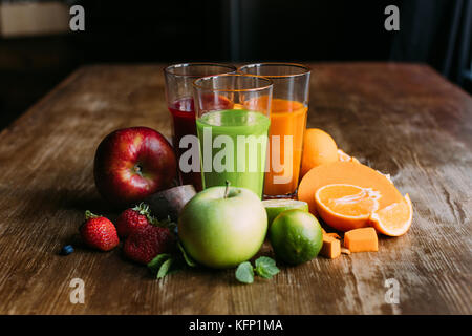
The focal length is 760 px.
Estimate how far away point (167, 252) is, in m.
0.701
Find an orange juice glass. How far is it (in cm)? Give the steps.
Position in the image: (284, 124)
Edge pixels: (283, 196), (284, 63)
Span in the image = √((284 − 283)² + (196 − 63)²) = 133 px
Physical span ≈ 14.0 cm
Depth = focal length × physical span / span in the image = 760 × 14.0 / 133 = 80.0 cm
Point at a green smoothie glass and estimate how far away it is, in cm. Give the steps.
Position in the image: (233, 129)
Edge pixels: (231, 75), (235, 186)
Span in the image = √((235 − 231)² + (186 − 75)²) = 111 px
Physical span ≈ 11.0 cm
Depth = focal length × physical span / span in the image = 760 × 11.0 / 111 = 75.3 cm
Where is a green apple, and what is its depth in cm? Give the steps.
Position in the image: (222, 226)
Edge pixels: (180, 239), (265, 212)
Span in the image = √((265 − 180)² + (239 − 212)²) = 89 px
Physical span ≈ 7.9 cm
Depth = focal length × physical span / span in the image = 760 × 7.9 / 89 = 67.5 cm
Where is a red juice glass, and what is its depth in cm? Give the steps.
Position in the image: (187, 111)
Edge pixels: (183, 184), (190, 63)
Span in the image = √((190 − 183)² + (184 − 63)²) = 121 px
Physical span ≈ 12.9 cm
Depth = focal length × physical span / span in the image = 760 × 12.9 / 121 = 81.0 cm
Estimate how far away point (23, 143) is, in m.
1.022
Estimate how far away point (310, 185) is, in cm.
78.9
